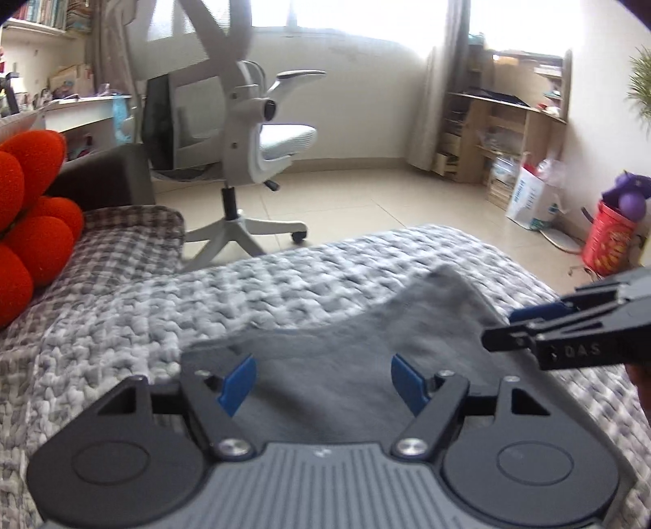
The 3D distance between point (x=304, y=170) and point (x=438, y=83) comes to 1.26 m.
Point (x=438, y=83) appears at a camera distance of 1.79 m.
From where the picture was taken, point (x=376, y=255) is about 0.38 m away.
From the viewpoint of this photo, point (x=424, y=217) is 1.55 m away.
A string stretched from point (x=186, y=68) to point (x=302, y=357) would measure 0.72 m.
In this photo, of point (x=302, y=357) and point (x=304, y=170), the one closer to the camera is point (x=302, y=357).
